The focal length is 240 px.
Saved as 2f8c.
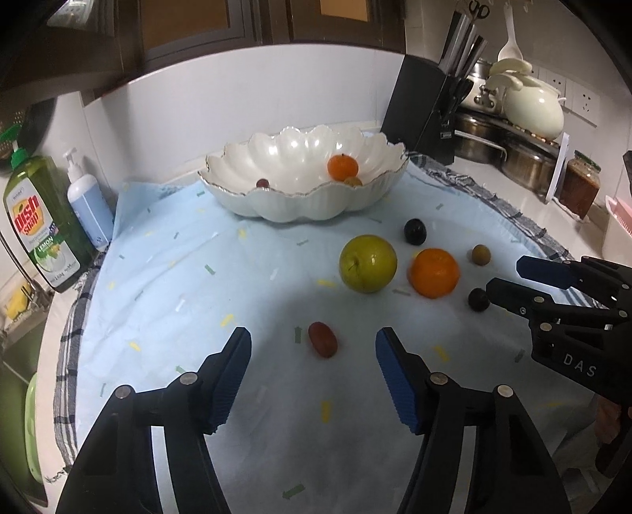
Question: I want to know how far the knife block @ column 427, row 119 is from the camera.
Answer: 36.3 cm

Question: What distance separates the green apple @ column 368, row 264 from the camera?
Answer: 18.5 cm

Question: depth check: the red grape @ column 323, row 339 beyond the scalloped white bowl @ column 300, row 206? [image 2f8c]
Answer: no

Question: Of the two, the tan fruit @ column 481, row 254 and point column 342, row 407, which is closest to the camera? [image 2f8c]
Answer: point column 342, row 407

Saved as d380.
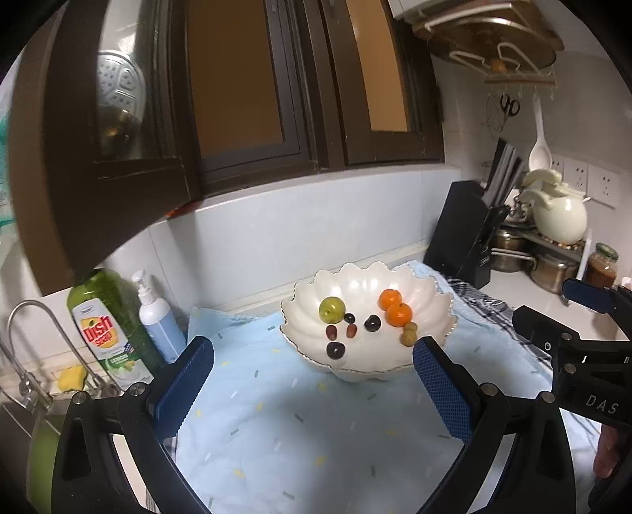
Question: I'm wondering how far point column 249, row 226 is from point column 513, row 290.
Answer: 60.8 cm

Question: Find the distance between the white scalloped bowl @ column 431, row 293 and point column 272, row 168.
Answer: 43.1 cm

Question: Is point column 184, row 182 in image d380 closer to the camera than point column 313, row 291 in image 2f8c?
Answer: no

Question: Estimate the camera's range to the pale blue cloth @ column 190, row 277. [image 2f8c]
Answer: 23.3 cm

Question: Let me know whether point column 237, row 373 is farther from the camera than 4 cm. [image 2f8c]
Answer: yes

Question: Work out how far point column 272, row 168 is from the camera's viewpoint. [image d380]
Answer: 52.5 cm

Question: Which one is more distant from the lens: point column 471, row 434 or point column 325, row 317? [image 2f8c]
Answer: point column 325, row 317

